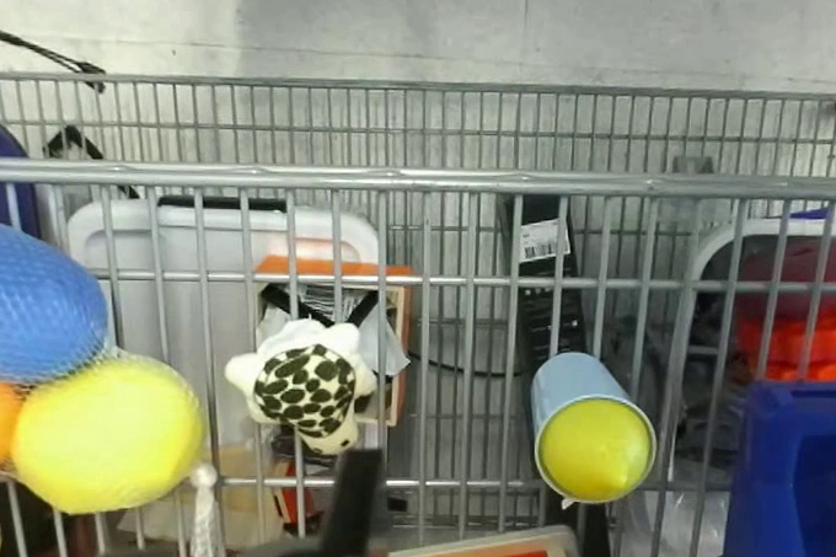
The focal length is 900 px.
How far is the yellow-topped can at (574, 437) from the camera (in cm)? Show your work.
Actual size ≈ 4.7 cm
Opposite edges: (537, 469), (627, 394)
Size in the image = √((627 - 537)² + (469 - 394)²) = 117 px
Distance from the camera = focal length · actual size / size in the image = 900 · 4.7 / 117 = 36.2 cm
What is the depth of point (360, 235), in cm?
81.3
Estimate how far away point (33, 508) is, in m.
0.446
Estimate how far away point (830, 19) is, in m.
1.039
